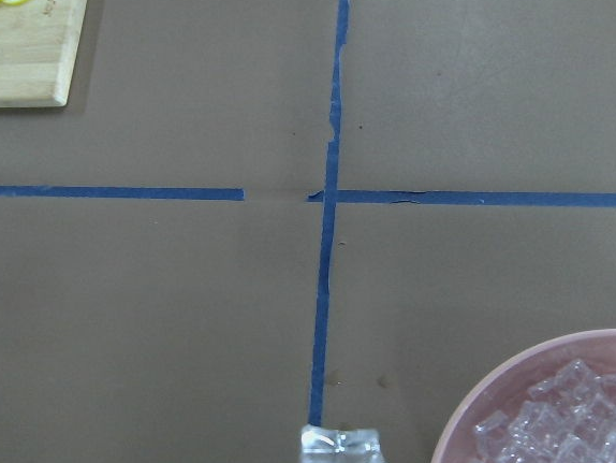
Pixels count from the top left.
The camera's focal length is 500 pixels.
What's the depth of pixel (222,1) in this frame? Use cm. 45.4 cm, roughly.
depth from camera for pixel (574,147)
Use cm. I'd estimate 36.7 cm.
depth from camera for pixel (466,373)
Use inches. That's 13.7 in.
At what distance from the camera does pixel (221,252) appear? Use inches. About 15.9 in.
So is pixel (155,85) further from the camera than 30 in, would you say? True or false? False.
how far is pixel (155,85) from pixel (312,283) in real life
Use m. Just about 0.234 m.
